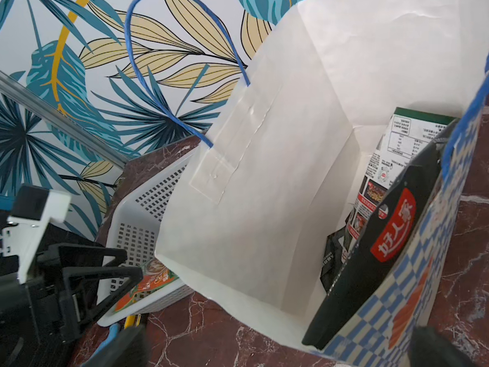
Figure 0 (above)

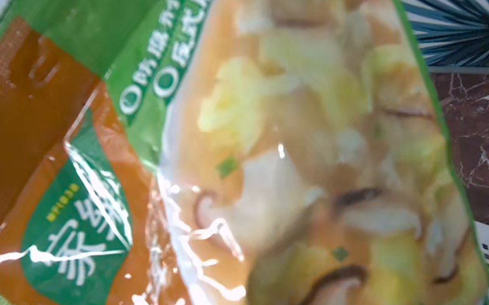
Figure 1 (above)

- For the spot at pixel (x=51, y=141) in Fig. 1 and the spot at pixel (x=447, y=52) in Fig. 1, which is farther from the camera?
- the spot at pixel (x=447, y=52) in Fig. 1
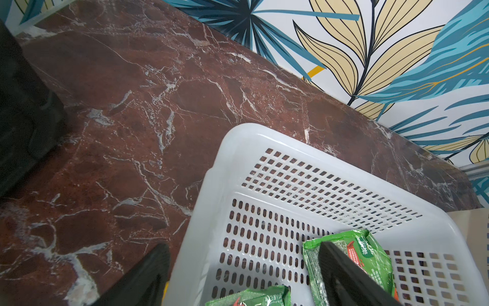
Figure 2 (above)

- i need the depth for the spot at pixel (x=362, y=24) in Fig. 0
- 273 millimeters
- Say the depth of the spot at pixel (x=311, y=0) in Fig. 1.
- 88 millimeters
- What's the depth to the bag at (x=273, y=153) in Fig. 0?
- 341 millimeters
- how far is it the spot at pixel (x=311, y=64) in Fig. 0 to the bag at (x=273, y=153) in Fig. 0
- 113 millimeters
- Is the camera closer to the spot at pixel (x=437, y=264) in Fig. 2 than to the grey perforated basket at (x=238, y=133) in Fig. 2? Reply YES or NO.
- NO
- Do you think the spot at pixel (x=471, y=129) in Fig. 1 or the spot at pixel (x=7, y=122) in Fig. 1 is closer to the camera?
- the spot at pixel (x=7, y=122) in Fig. 1
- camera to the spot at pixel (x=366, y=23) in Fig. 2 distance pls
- 352 millimeters
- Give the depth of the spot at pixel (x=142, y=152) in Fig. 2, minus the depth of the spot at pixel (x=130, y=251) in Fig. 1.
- 127 millimeters
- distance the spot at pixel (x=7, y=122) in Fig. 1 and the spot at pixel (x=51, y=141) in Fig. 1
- 11 millimeters
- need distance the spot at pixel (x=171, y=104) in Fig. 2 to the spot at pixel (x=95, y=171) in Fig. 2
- 128 millimeters
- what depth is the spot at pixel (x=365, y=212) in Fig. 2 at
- 250 millimeters
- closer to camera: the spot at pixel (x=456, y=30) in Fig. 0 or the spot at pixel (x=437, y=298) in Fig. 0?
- the spot at pixel (x=456, y=30) in Fig. 0
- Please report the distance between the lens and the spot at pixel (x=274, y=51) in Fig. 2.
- 429 millimeters
